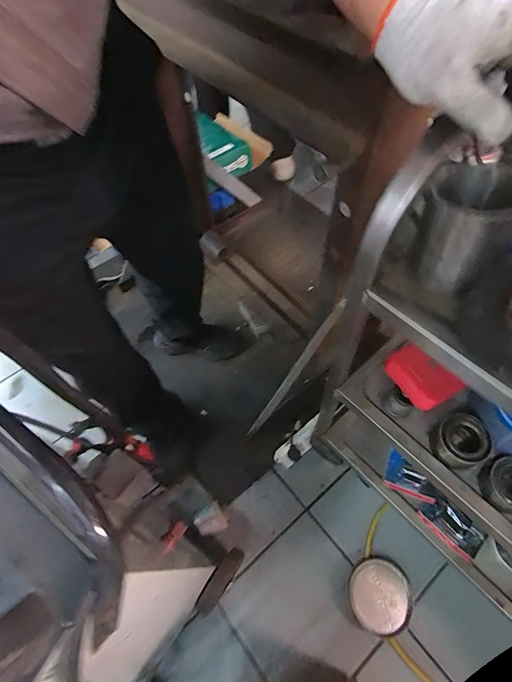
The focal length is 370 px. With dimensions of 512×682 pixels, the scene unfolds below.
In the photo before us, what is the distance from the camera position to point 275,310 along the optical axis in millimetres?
1189

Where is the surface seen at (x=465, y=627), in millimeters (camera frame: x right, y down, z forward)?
(480, 654, 834)

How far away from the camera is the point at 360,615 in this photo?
852mm

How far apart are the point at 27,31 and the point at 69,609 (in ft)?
1.40

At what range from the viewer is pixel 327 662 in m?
0.80

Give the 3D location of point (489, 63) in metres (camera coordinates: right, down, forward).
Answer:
(0.169, -0.201, 0.265)

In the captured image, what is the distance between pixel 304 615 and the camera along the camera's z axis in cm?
85.4

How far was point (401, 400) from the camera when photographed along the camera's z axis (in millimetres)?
591

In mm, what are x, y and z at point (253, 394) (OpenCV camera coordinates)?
(-8, 172, 1170)

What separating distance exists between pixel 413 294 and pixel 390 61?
21.3cm

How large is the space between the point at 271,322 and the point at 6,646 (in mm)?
999

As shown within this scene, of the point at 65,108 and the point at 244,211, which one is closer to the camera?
the point at 65,108

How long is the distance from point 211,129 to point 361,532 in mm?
1511

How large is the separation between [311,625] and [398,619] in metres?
0.20

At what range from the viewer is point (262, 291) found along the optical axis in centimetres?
122.7

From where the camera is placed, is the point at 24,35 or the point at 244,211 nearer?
the point at 24,35

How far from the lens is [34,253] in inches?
17.80

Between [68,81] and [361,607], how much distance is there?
1090 millimetres

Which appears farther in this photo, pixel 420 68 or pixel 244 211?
pixel 244 211

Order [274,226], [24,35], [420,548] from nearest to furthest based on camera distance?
[24,35]
[420,548]
[274,226]

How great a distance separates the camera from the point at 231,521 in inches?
37.25

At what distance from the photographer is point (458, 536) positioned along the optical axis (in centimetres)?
75.5

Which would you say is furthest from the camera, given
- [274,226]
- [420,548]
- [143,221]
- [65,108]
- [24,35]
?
[274,226]
